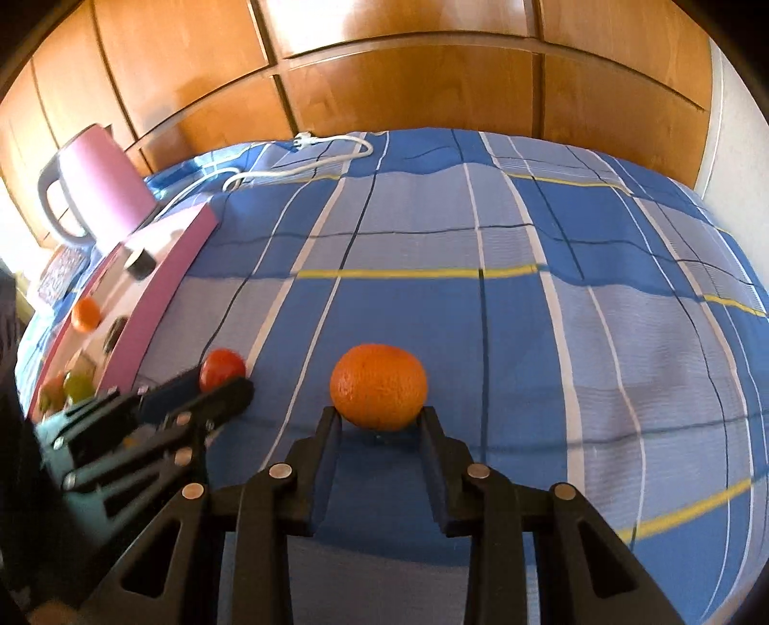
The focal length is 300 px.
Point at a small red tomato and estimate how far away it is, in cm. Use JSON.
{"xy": [222, 365], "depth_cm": 13.8}
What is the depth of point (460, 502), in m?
0.07
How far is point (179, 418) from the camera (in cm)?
10.1
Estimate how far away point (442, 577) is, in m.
0.08
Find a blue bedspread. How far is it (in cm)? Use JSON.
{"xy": [577, 311], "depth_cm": 14.1}
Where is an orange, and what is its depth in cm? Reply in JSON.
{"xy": [378, 387], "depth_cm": 10.0}
